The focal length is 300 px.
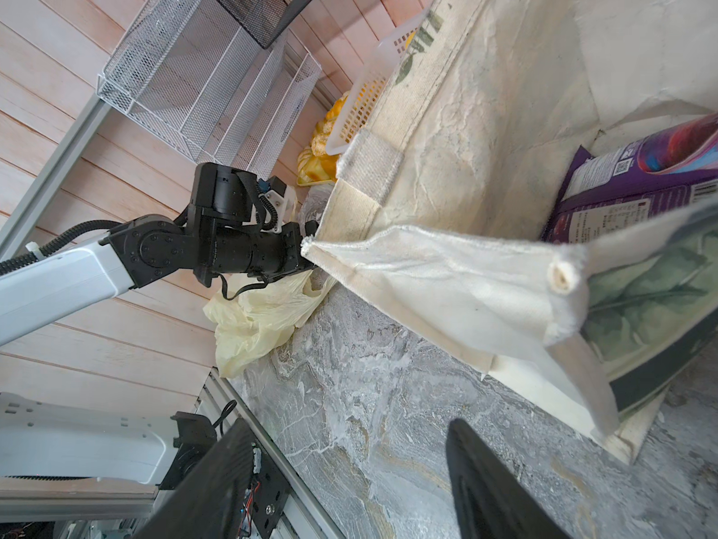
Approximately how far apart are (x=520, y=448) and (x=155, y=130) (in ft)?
2.443

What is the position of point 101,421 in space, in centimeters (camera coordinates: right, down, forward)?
(-29.6, 16.4, 33.6)

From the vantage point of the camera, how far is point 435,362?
1.180 feet

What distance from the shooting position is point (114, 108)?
0.524 metres

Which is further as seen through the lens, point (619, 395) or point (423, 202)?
point (423, 202)

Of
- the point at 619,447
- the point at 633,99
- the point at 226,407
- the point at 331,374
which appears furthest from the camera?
the point at 226,407

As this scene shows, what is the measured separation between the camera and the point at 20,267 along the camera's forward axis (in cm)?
26.4

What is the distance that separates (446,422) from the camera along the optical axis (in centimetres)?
32.4

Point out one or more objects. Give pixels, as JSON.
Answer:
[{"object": "canvas tote", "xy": [473, 299]}]

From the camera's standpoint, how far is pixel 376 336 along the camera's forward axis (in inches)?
17.09

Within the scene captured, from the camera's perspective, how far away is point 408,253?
0.131 metres

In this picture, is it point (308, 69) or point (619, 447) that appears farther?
point (308, 69)

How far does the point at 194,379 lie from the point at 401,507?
592 millimetres

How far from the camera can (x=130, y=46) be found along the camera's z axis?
476 millimetres

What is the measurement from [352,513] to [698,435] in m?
0.315

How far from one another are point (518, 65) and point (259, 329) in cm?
50.7

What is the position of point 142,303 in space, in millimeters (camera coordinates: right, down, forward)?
(-466, 68, 632)

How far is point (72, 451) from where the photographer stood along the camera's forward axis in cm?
30.6
